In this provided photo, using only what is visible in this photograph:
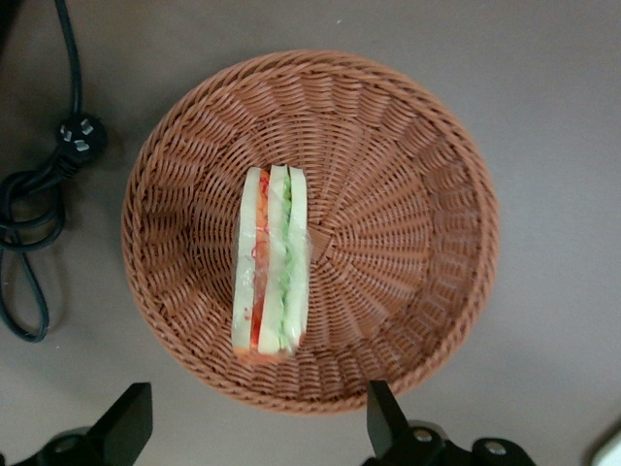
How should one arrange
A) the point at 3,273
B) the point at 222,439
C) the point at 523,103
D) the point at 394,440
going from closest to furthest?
the point at 394,440
the point at 523,103
the point at 3,273
the point at 222,439

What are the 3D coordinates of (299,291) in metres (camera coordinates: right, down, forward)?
(-0.009, 0.036, 0.250)

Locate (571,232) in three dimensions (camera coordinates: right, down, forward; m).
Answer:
(0.239, -0.005, 0.345)

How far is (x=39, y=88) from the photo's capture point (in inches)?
12.33

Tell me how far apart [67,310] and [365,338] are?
11.33 inches

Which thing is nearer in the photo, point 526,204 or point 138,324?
point 526,204

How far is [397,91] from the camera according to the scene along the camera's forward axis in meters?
0.28

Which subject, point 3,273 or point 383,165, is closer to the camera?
point 383,165

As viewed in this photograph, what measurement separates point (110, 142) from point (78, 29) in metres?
0.09

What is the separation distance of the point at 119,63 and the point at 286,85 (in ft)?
0.47

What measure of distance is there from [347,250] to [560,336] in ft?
0.76

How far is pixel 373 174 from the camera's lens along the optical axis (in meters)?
0.32

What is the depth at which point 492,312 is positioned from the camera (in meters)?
0.36

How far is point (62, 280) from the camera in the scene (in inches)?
13.98

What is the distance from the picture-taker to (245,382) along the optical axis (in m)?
0.33

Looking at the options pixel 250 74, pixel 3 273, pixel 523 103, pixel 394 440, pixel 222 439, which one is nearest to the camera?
pixel 394 440

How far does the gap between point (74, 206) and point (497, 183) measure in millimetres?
380

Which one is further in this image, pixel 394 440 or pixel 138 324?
pixel 138 324

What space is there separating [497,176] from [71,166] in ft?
1.20

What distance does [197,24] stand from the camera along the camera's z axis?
0.30 meters

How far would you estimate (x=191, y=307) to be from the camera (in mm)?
332

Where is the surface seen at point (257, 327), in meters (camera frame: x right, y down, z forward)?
(-0.035, 0.056, 0.236)

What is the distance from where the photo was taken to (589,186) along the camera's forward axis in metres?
0.34
